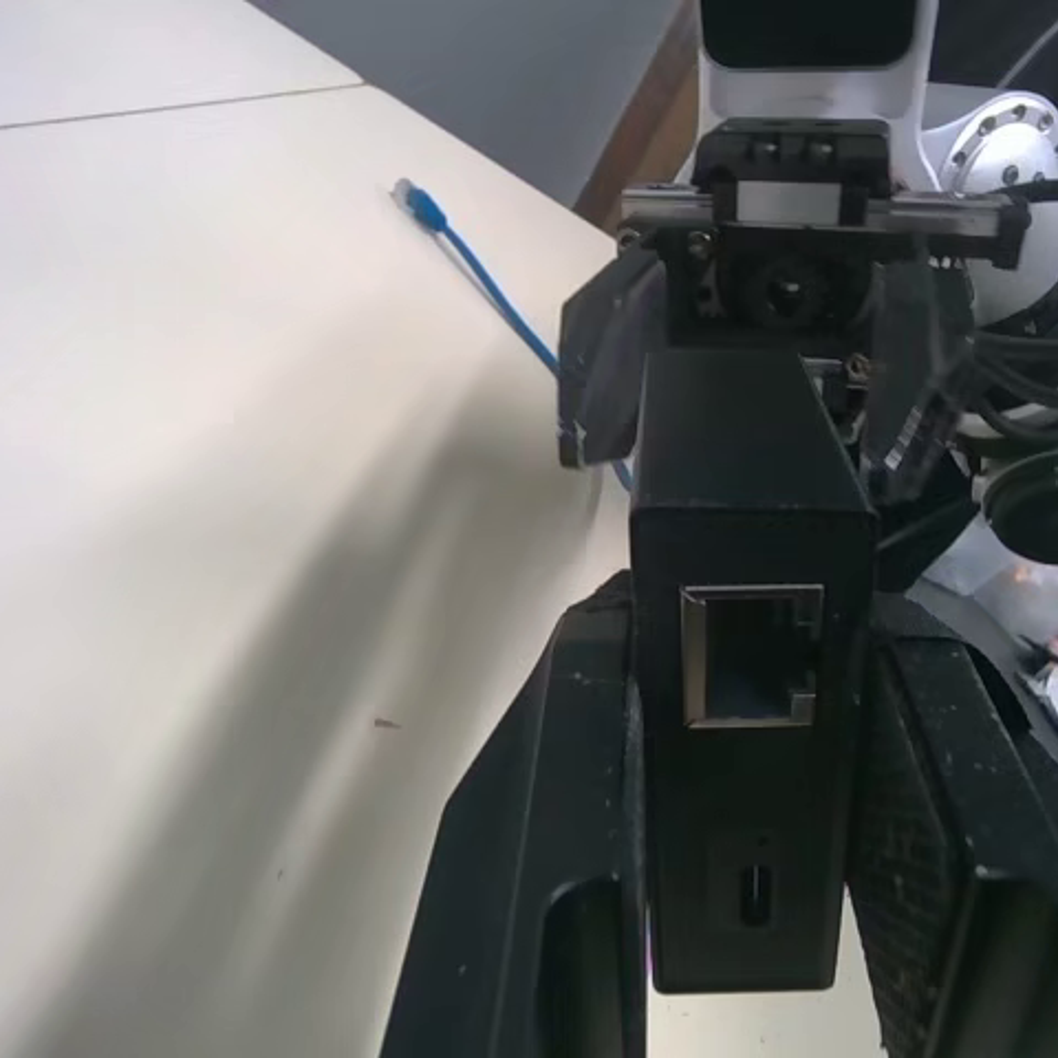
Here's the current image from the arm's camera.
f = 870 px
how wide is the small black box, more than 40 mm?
Nope.

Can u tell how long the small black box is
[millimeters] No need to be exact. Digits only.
71

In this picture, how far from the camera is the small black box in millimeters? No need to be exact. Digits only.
74

